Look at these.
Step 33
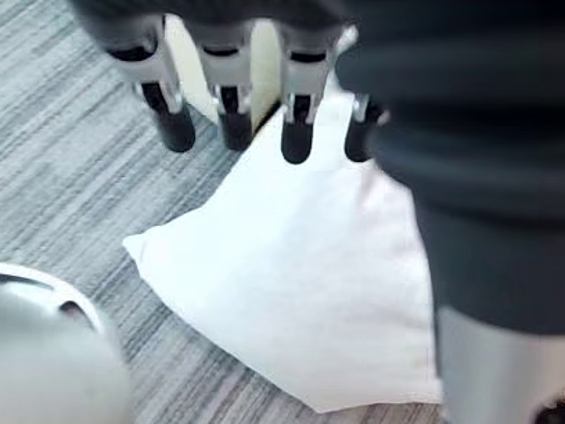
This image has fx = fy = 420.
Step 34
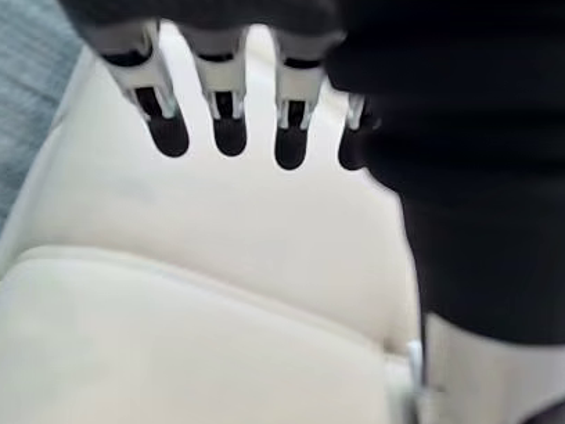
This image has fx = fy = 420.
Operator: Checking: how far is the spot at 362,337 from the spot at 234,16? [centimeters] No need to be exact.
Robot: 32
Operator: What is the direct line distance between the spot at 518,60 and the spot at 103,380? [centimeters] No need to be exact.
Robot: 23
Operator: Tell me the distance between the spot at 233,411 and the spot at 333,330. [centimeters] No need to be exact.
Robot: 11
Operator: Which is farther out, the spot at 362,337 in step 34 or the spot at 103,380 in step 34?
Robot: spot at 362,337 in step 34
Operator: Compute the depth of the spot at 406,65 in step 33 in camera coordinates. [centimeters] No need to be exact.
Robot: 6
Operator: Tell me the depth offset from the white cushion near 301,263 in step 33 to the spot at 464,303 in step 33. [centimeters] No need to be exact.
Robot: -28
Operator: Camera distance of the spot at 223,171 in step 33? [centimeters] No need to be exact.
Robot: 64
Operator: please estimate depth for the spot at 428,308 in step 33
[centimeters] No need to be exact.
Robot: 33
